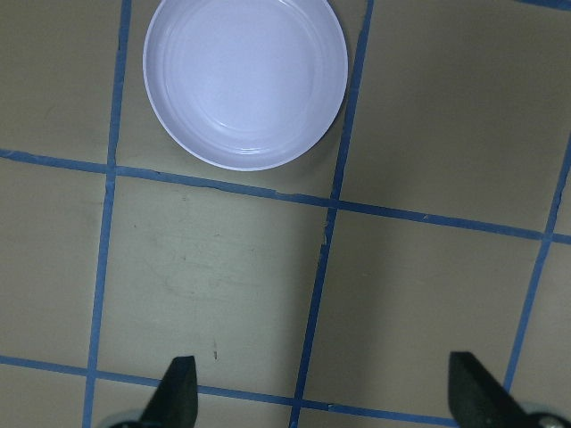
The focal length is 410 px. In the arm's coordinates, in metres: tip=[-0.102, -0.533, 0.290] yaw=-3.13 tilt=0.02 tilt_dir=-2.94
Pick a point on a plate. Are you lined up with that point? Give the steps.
Plate: pixel (246, 75)
Where the gripper would land: (296, 237)
Gap right in the image ≈ -0.048 m
Gap up in the image ≈ 0.174 m
Image right, in the arm's axes = (cos(yaw), sin(yaw)) = (cos(-3.13), sin(-3.13)) = (-1.000, -0.012)
Image up, in the arm's axes = (-sin(yaw), cos(yaw)) = (0.012, -1.000)
Move = gap right · image right + gap up · image up = -0.048 · (-1.000, -0.012) + 0.174 · (0.012, -1.000) = (0.050, -0.173) m
Goal = tip + move = (-0.102, -0.533) + (0.050, -0.173) = (-0.052, -0.706) m
Length of the move = √(0.050² + (-0.173)²) = 0.180 m
Lined up (within 0.02 m)? 0.180 ≥ 0.02, so no
